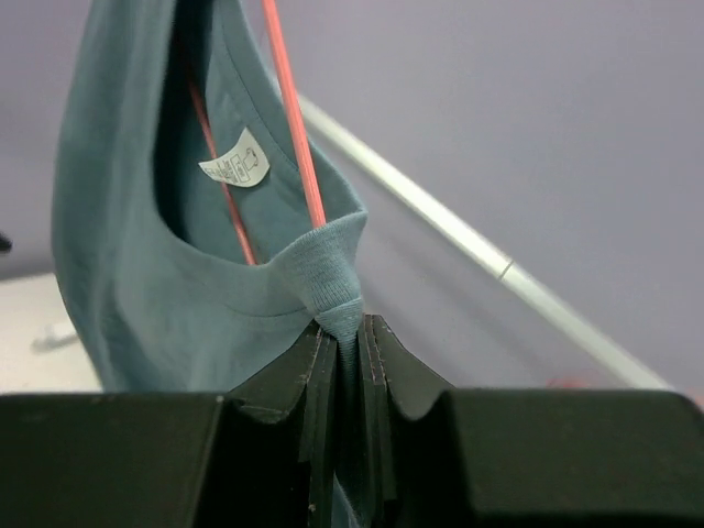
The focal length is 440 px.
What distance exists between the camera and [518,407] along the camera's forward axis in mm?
32

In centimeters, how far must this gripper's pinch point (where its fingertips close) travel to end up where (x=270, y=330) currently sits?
2.9

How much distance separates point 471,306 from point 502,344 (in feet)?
0.222

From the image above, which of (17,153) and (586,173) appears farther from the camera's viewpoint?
(17,153)

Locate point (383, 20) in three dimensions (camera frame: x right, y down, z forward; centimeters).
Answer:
(5.1, -34.9, 62.1)

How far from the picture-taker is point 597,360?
0.332 m

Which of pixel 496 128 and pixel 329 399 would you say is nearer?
pixel 329 399

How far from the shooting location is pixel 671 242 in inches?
17.96

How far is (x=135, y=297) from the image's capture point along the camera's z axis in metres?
0.202

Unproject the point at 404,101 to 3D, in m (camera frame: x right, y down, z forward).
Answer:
(0.081, -0.232, 0.624)

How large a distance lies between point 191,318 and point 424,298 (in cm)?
52.9

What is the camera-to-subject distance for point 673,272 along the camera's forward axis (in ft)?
1.504

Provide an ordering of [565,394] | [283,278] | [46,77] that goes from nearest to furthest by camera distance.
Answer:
[565,394] < [283,278] < [46,77]

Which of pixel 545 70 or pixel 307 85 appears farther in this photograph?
pixel 307 85

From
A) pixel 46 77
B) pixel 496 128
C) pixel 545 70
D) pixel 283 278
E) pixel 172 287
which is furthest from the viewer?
pixel 46 77

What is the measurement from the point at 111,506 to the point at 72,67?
0.776m

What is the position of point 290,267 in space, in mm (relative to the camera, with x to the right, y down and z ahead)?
(-16, 2, 124)

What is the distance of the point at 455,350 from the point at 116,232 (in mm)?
548

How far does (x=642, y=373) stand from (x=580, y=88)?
32.9 cm

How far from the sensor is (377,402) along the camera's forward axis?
0.078 m

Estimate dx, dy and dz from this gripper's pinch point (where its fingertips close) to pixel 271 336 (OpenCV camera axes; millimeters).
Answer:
(-28, 6, 6)

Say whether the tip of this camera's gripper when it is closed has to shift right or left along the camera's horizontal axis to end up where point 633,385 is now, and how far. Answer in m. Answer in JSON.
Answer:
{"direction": "right", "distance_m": 0.213}

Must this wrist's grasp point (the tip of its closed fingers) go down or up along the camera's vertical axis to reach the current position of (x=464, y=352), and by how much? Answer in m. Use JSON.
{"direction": "down", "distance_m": 0.114}

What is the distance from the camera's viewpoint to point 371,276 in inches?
29.18

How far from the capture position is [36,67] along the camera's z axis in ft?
1.965

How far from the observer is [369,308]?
75.5 cm

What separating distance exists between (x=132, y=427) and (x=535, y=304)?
0.362 m
